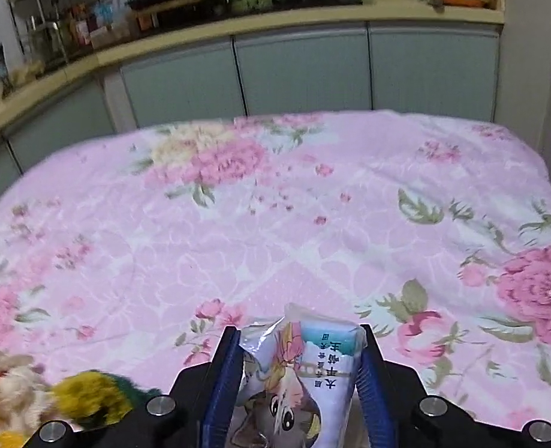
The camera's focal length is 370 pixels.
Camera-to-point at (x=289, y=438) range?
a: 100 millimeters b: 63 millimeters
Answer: a
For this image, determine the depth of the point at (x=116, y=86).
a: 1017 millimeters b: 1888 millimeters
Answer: a
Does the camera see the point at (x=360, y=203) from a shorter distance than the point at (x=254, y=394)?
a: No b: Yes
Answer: a
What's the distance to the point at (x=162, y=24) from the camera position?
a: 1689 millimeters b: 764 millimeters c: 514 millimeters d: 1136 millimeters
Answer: d
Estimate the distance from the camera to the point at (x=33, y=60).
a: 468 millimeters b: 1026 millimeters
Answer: b
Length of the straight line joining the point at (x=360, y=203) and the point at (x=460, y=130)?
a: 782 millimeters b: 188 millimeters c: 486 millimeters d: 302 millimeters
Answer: b
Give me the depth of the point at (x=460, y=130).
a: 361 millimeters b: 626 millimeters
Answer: a
